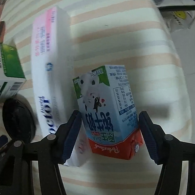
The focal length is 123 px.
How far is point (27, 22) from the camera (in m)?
0.182
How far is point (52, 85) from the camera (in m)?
0.132
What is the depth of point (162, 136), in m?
0.077
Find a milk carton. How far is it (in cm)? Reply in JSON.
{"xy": [109, 110], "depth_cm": 9.4}
